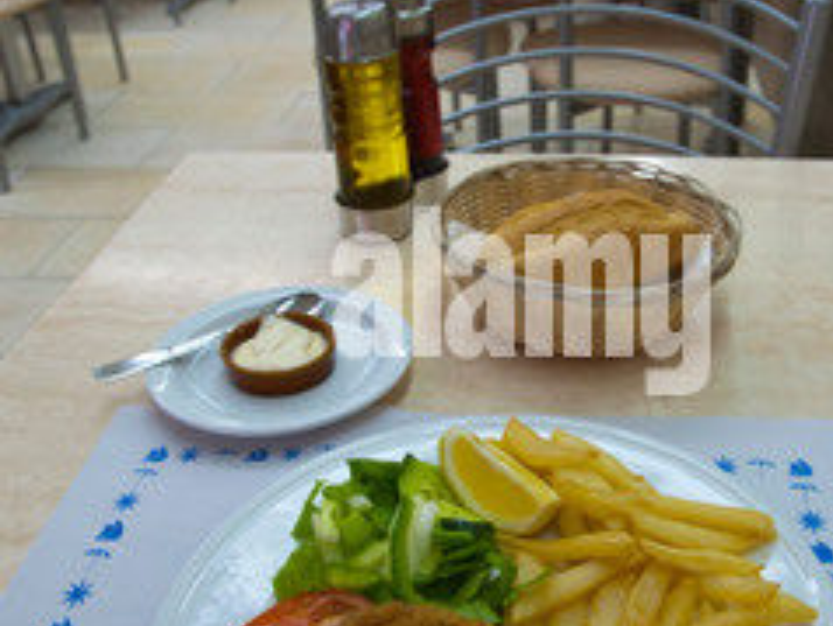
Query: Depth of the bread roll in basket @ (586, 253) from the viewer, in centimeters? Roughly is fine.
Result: 75
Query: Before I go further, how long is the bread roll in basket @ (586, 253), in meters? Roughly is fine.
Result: 0.16
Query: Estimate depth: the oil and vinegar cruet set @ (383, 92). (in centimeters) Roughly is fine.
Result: 85
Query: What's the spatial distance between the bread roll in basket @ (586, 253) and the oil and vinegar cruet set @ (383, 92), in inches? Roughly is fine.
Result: 8
